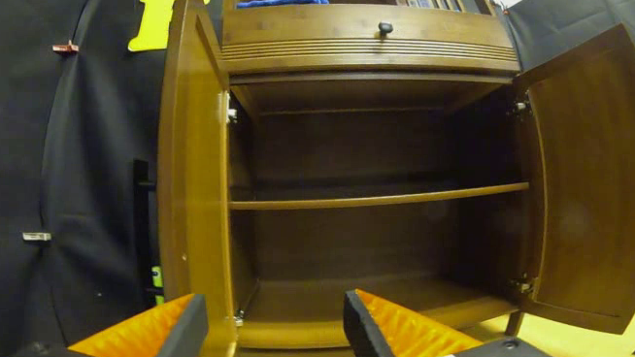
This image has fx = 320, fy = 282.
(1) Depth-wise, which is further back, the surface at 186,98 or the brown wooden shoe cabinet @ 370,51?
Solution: the brown wooden shoe cabinet @ 370,51
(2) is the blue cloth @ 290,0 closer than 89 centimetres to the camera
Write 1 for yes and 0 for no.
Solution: 1
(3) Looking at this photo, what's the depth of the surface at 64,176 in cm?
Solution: 74.2 centimetres
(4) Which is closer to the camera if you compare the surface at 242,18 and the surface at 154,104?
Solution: the surface at 242,18
